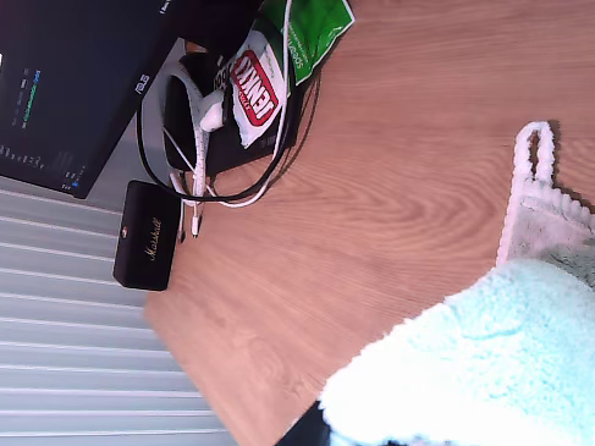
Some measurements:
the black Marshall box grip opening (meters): 0.080
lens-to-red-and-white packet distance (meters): 0.606
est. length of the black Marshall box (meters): 0.157
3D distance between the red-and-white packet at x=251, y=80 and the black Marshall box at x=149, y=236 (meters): 0.321
